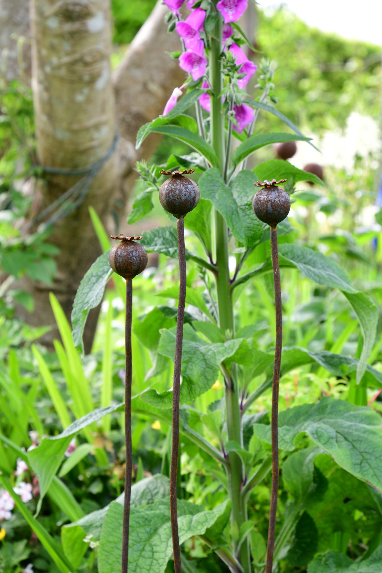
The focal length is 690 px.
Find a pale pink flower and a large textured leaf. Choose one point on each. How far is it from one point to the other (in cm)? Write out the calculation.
Pale pink flower: at (245, 65), depth ≈ 95.1 cm
Large textured leaf: at (137, 498), depth ≈ 94.9 cm
Difference across the image ≈ 61.4 cm
Depth difference = 95.1 − 94.9 = 0.2 cm
Total distance = √(difference across the image² + depth difference²) = √(61.4² + 0.2²) = 61.4 cm
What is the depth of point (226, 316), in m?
0.930
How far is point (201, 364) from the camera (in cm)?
77.0
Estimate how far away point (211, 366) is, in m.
0.769
